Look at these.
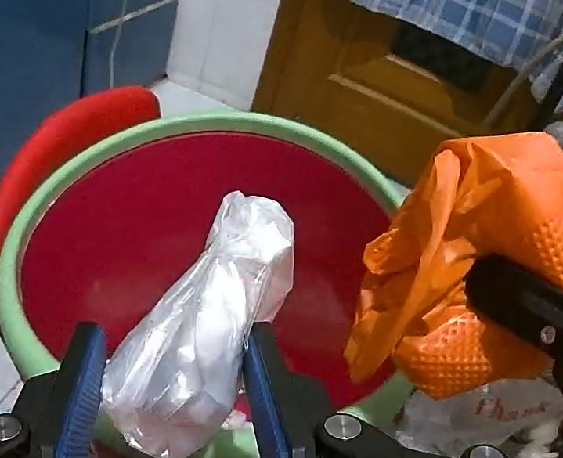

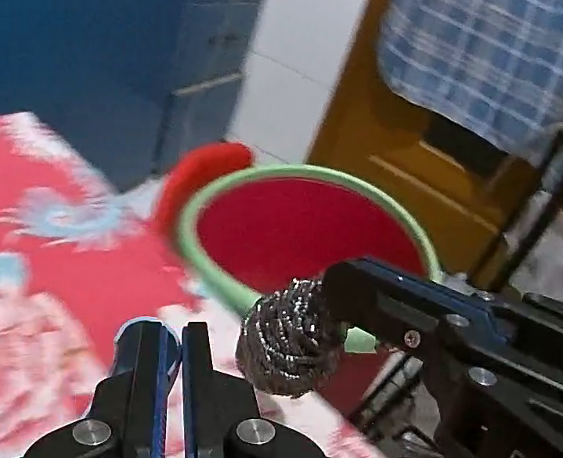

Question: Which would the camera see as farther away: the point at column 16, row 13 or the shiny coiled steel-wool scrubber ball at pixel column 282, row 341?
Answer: point at column 16, row 13

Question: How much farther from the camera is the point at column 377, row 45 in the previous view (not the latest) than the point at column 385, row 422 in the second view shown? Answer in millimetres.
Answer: 469

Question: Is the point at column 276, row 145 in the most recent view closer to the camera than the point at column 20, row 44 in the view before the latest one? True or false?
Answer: false

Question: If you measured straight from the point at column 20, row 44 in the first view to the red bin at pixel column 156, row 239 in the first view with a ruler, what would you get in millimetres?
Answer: 586

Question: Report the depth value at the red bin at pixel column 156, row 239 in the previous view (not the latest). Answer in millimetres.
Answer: 355

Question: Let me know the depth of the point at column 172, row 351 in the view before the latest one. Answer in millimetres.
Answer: 101

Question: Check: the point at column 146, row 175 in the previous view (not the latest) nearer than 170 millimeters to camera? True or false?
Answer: false

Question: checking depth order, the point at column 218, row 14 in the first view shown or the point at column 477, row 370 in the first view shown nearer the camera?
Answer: point at column 477, row 370 in the first view shown

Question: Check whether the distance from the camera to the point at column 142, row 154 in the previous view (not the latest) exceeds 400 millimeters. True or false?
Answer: false

